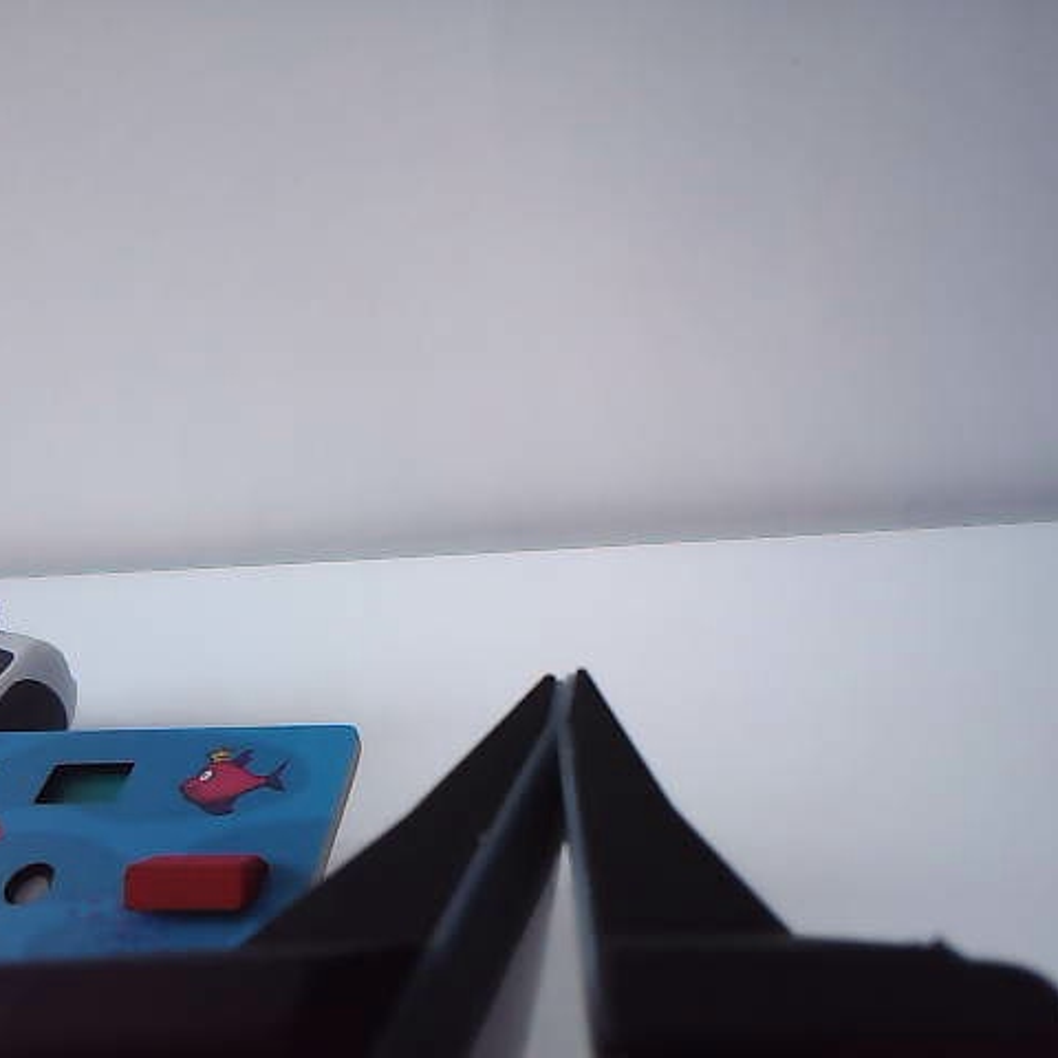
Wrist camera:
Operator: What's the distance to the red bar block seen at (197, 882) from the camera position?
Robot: Depth: 26.0 cm.
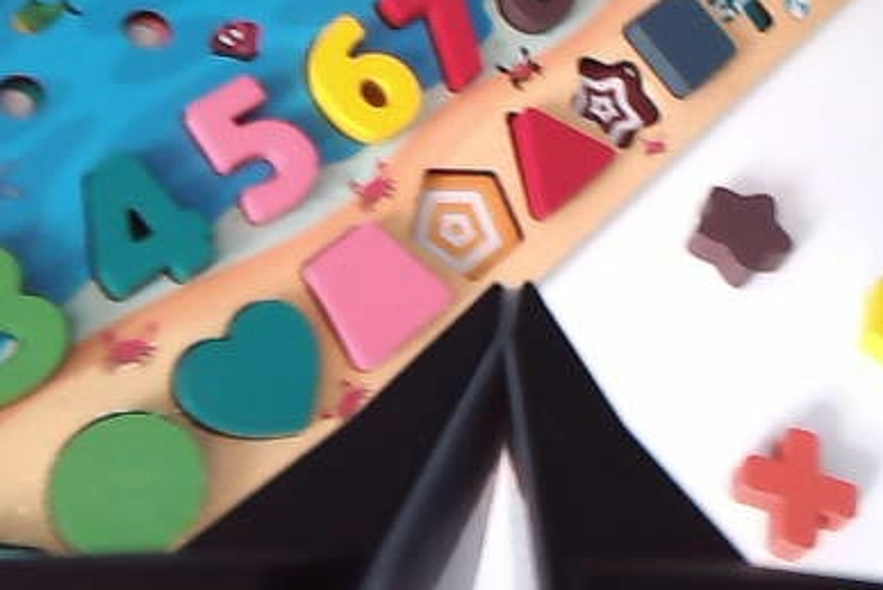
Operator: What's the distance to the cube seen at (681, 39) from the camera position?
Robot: Depth: 40.5 cm.
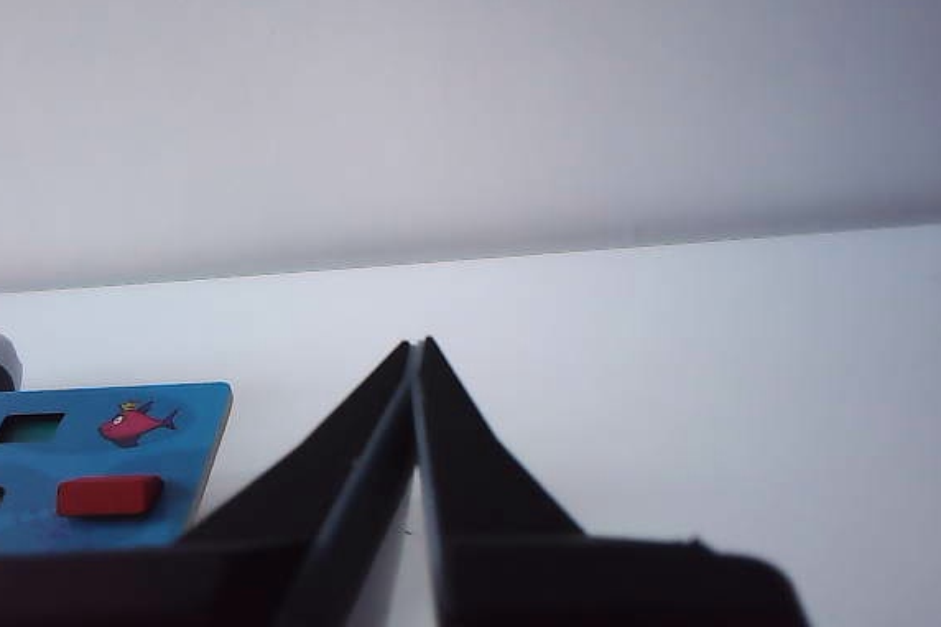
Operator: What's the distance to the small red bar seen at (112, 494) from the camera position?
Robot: Depth: 26.4 cm.
